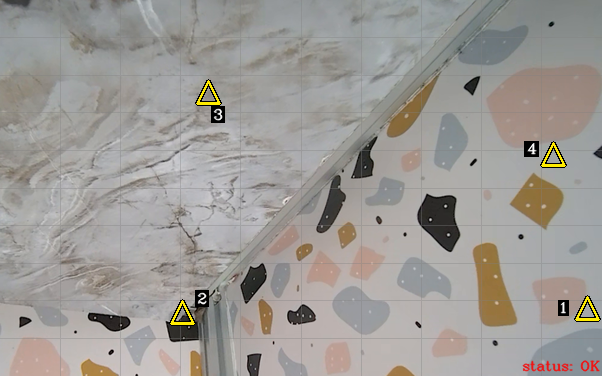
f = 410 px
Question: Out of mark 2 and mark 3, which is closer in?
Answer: Mark 3 is closer to the camera.

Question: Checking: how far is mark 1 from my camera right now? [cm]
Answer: Approximately 24.6cm.

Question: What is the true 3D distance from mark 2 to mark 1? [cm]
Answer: Just about 37.6cm.

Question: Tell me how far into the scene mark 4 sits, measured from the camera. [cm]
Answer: It's roughly 27.8cm from the lens.

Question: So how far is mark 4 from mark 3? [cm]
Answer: Approximately 21.3cm.

